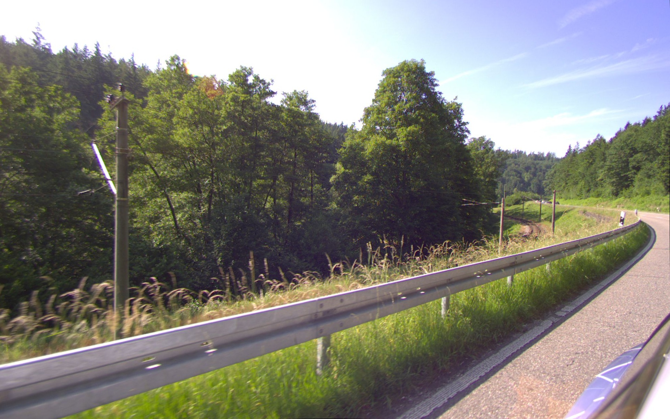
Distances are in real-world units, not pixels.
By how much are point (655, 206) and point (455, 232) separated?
58.1 metres

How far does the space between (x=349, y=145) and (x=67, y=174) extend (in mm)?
28953

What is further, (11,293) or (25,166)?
(25,166)

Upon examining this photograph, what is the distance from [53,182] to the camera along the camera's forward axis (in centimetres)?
2157

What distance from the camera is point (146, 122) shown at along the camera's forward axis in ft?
105

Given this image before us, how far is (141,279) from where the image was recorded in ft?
72.6

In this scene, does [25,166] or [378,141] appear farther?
[378,141]

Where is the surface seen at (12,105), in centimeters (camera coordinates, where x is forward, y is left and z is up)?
(2472, 2274, 688)

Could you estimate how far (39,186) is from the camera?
2081 centimetres

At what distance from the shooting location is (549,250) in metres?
6.40

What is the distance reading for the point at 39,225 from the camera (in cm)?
2070

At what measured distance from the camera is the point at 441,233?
43.7m

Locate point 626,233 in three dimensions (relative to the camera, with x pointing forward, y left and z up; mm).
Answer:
(13157, -11254, -1030)

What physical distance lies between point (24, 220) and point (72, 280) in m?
4.48

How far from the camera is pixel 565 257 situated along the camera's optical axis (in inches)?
284

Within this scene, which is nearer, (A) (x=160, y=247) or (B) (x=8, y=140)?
(A) (x=160, y=247)

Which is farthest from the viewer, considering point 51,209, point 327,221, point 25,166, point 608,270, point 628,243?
point 327,221

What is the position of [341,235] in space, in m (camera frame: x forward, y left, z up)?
(38.83, -1.18, -3.23)

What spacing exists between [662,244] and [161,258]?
2657 cm

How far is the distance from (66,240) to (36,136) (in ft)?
24.0

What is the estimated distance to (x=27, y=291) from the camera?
19.0 meters

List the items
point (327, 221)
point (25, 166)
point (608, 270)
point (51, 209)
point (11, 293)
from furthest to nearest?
1. point (327, 221)
2. point (25, 166)
3. point (51, 209)
4. point (11, 293)
5. point (608, 270)

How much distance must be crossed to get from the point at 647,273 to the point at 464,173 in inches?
2041
